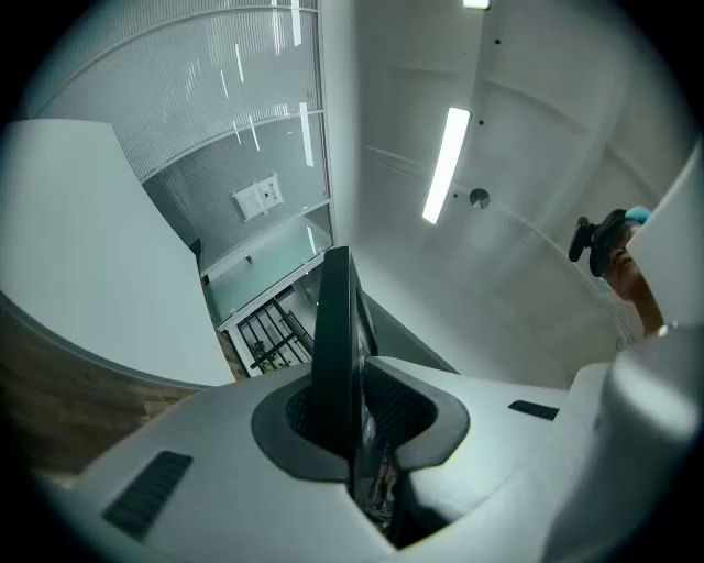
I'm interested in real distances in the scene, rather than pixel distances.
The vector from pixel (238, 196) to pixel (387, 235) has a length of 2.86m.
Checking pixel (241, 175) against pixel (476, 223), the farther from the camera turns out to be pixel (476, 223).
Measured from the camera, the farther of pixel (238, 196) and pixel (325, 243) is pixel (325, 243).
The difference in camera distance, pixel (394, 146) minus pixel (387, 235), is -1.51m.
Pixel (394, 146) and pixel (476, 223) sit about 1.82m from each other.
